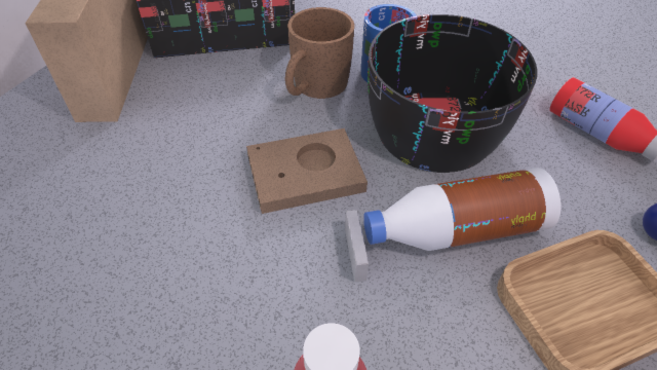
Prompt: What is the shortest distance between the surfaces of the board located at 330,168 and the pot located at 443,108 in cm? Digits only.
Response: 3.3

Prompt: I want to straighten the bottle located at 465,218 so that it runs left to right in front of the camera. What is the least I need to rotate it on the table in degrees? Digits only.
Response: 12

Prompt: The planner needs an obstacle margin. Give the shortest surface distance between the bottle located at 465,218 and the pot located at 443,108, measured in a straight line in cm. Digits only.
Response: 3.2

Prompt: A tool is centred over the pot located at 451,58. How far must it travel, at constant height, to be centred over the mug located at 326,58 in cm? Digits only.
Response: 16.3

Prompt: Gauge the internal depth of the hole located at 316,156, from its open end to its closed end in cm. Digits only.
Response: 1.1

